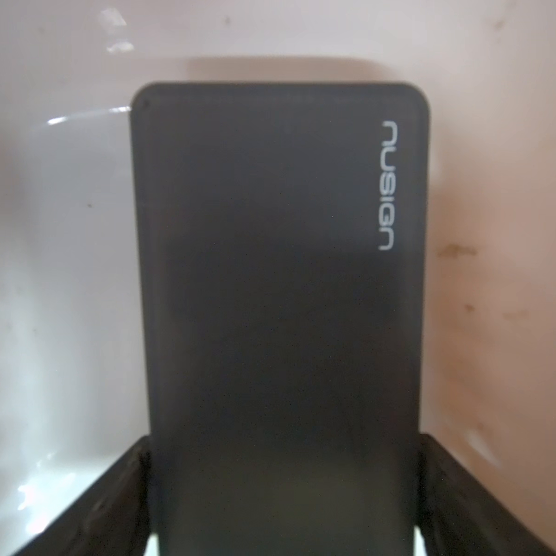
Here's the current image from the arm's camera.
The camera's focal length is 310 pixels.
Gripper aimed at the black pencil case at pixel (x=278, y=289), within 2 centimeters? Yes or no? No
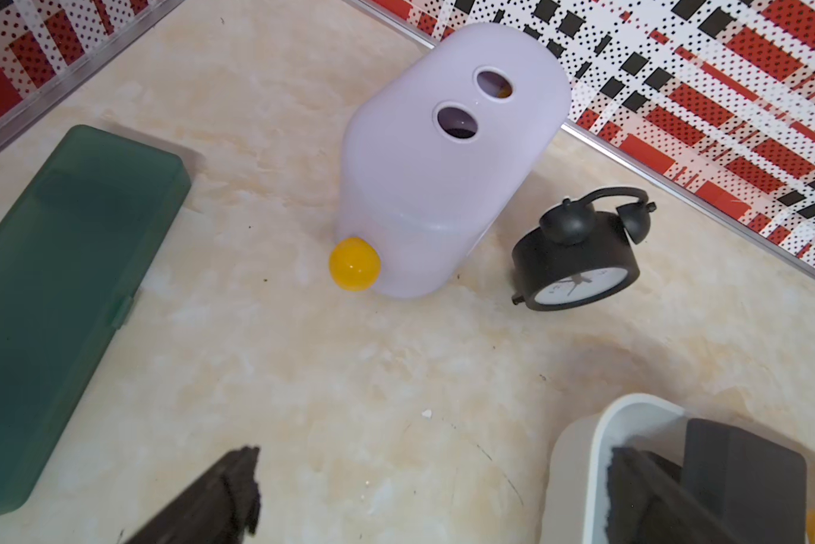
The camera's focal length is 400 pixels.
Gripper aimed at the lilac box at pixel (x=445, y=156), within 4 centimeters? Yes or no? Yes
